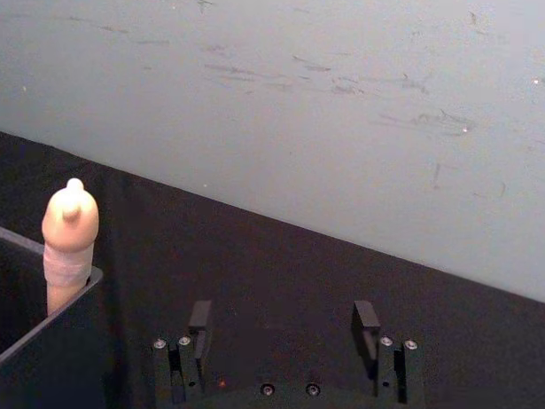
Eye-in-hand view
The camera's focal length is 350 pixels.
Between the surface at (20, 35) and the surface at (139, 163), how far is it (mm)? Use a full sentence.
The direct distance between the surface at (139, 163) and the surface at (20, 35) works out to 217 mm.

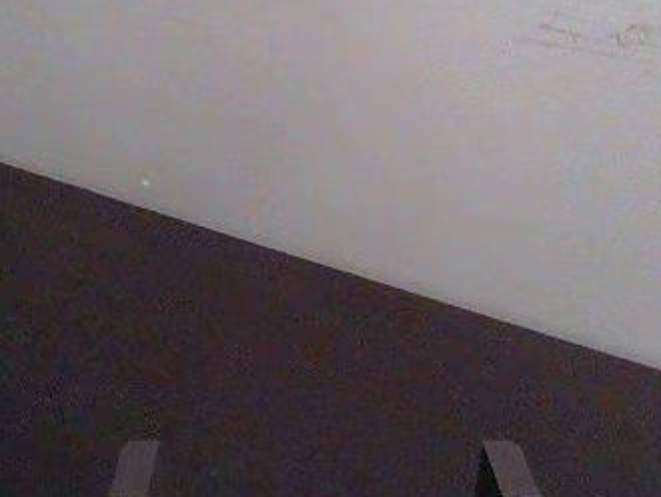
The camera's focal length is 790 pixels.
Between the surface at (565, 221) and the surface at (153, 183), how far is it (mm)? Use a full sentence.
The direct distance between the surface at (153, 183) and the surface at (565, 221) works out to 223 mm.

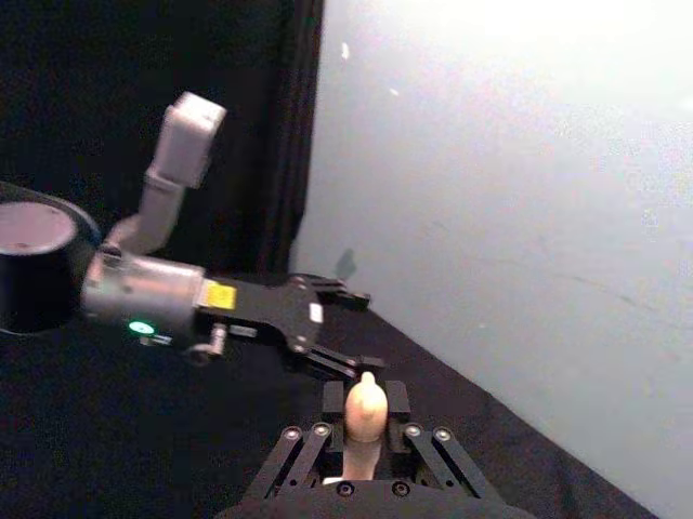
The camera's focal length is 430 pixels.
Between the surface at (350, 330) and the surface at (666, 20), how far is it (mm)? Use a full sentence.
The direct distance between the surface at (666, 20) and the surface at (350, 330) works out to 513 mm.

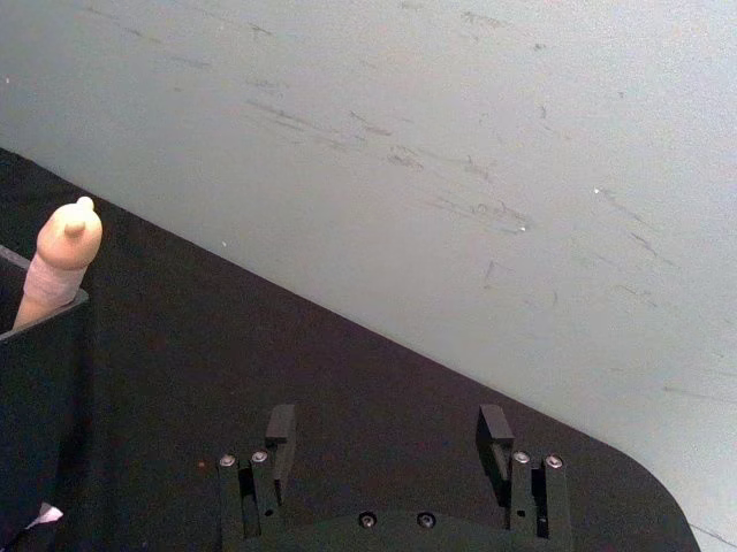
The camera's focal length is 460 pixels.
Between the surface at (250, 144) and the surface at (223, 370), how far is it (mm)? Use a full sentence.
The direct distance between the surface at (223, 370) and the surface at (250, 144) works out to 215 mm.

